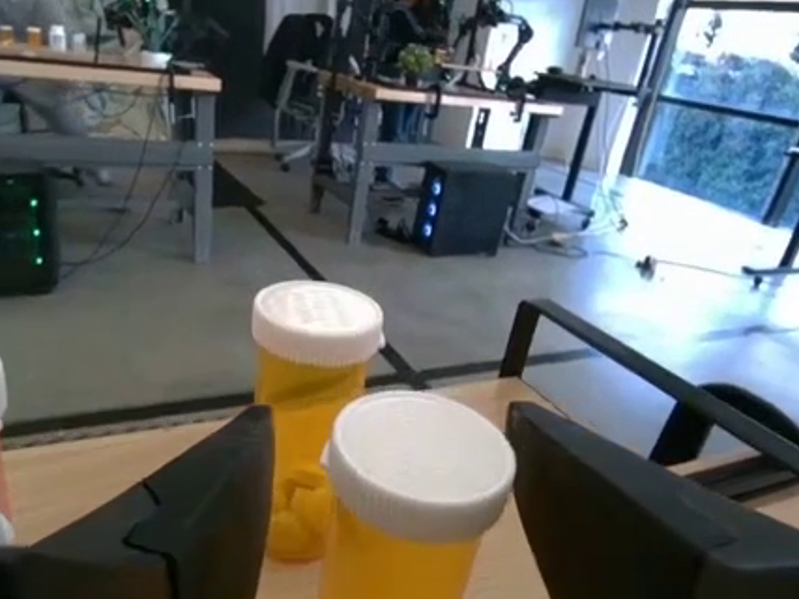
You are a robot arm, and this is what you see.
Question: Let's figure out how wide the white cap at pixel [421, 459] is.
Answer: roughly 1.0 inches

Question: From this vantage point, how far off is the yellowish medicine bottle at pixel [317, 321]?
Answer: Maybe 4.6 inches.

Question: Estimate depth: the white cap at pixel [421, 459].
Answer: The white cap at pixel [421, 459] sits about 3.3 inches away.

